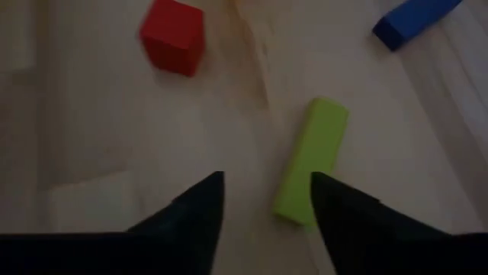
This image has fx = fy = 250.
Which way should the end effector shift to line up with the red cube @ <174, 37>, left or right?
=> left
What's the fingertip-to-target distance if the target is the lime green bar? Give it in m. Digits only.
=> 0.046
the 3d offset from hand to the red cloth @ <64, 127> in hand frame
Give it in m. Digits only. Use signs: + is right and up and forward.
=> Red cloth not visible.
